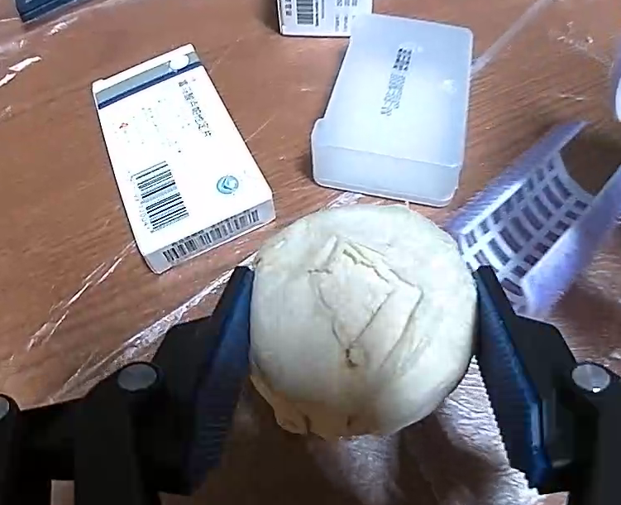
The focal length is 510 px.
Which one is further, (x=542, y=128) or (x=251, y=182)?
(x=542, y=128)

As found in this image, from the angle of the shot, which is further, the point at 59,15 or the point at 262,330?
the point at 59,15

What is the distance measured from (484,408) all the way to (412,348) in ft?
0.222

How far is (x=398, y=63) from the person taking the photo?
0.612ft

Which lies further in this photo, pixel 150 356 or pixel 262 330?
pixel 150 356

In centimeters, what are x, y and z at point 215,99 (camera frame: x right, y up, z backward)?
(-3.9, 5.9, -19.3)

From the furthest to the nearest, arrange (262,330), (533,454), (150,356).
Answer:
(150,356) > (262,330) > (533,454)

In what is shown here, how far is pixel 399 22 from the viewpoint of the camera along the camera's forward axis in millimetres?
199

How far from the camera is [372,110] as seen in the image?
0.176m

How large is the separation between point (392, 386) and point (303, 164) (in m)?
0.118

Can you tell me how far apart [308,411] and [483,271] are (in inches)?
1.97

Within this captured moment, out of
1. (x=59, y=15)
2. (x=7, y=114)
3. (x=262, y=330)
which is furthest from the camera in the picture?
(x=59, y=15)

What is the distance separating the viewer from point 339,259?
0.358 ft

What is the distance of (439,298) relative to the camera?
10.4cm

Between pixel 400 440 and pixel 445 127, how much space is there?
10.8 centimetres

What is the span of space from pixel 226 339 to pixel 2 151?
0.601 feet

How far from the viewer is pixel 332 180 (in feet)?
0.606

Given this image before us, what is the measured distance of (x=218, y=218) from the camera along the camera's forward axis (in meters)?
0.168

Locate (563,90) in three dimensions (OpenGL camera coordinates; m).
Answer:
(0.119, 0.073, -0.209)

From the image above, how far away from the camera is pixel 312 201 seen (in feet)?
0.619

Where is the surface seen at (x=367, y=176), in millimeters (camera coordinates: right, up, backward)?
(20, 27, -179)

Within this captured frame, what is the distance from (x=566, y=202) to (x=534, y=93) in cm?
6.2

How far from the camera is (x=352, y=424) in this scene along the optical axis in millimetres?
98
